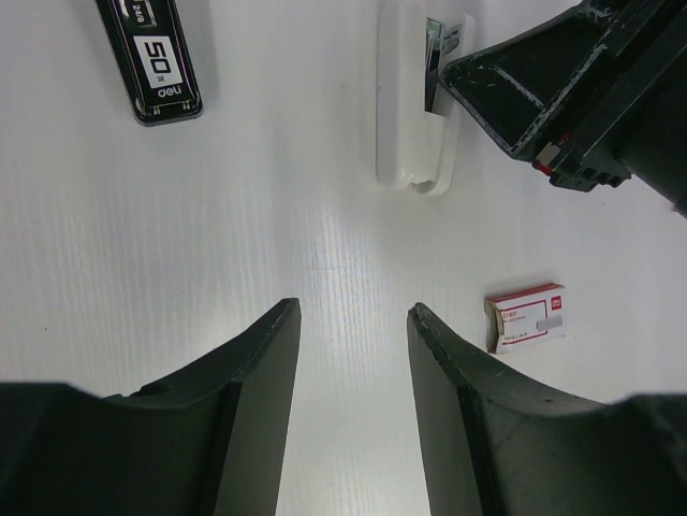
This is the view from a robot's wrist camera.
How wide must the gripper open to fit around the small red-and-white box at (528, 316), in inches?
roughly 1.5 in
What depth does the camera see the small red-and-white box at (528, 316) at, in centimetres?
roughly 30.3 cm
